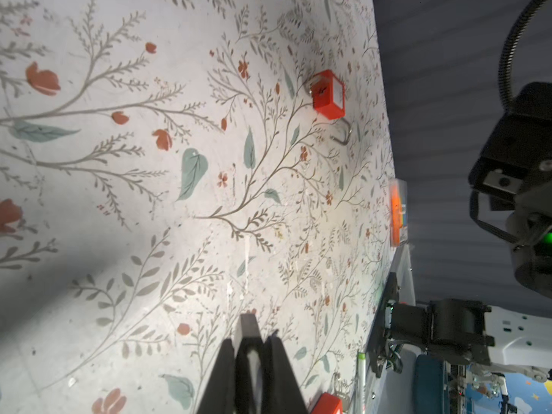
In this picture, how far from the camera is the coloured pack at pixel column 396, row 211?
It's about 592 millimeters away.
Pixel column 436, row 197 closer than 1000 millimeters to the lens? Reply YES or NO.
YES
Camera-to-pixel column 110, row 155 range?
About 116 millimeters.
